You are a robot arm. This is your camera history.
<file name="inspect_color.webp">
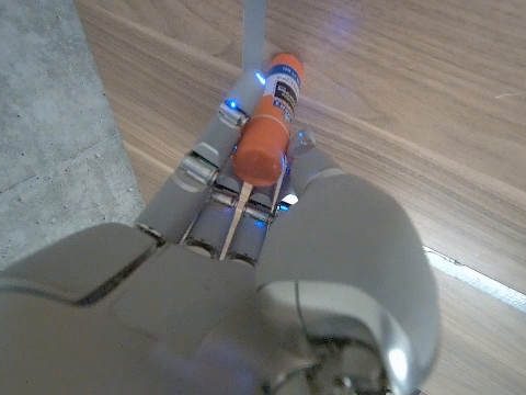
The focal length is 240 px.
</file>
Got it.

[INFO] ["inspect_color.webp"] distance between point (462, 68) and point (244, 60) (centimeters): 15.7
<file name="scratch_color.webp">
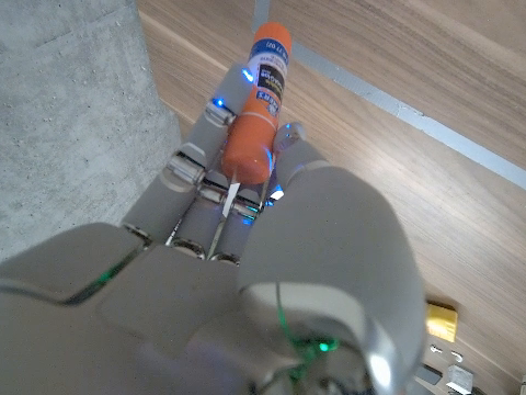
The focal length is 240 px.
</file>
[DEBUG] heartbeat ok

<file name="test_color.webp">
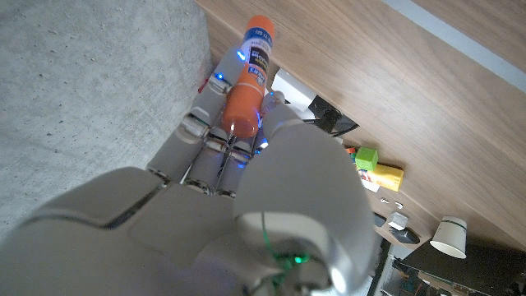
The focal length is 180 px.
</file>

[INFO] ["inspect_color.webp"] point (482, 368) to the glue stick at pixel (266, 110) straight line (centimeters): 37.2
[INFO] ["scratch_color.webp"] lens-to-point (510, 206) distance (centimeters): 29.3
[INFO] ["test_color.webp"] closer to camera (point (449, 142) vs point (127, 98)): point (449, 142)
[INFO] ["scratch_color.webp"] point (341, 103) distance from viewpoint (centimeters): 32.3
